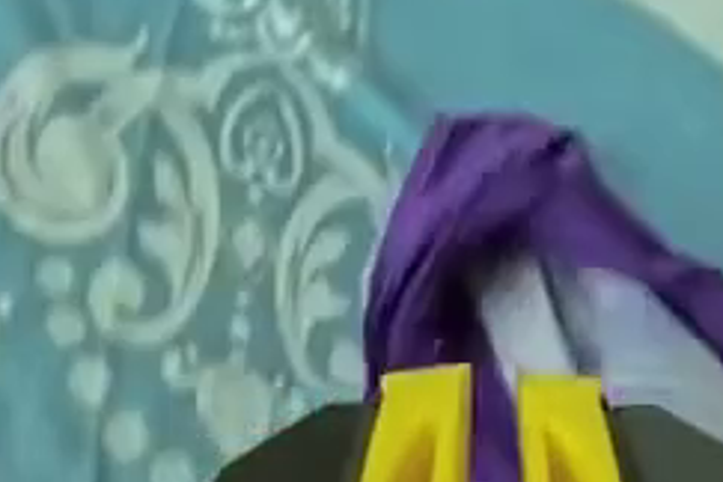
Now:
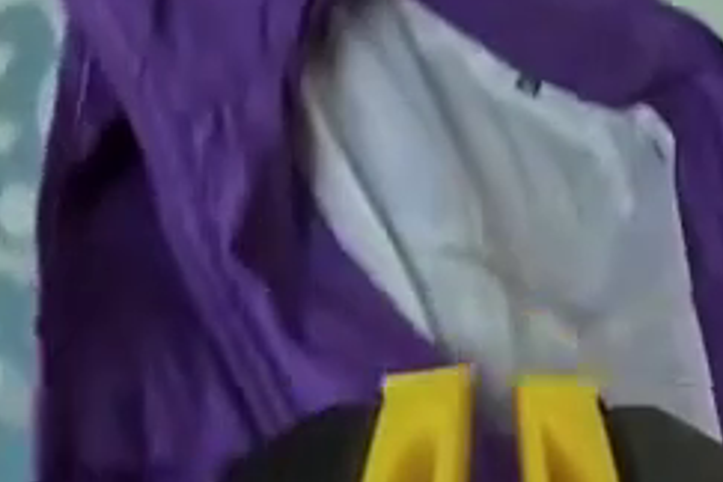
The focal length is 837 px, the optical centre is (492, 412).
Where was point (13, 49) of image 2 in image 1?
[348, 236]
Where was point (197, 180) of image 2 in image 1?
moved
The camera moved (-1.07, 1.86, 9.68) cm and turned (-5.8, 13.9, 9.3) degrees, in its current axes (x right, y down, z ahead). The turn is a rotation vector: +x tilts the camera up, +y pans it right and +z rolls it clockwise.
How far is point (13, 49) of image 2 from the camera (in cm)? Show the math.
Same point in image 1: (348, 236)
Lens distortion: too large to triangulate
Estimated depth ~ 20.8 cm
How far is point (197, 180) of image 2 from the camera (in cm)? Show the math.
Same point in image 1: it moved, so can't triangulate
Estimated depth ~ 21.8 cm
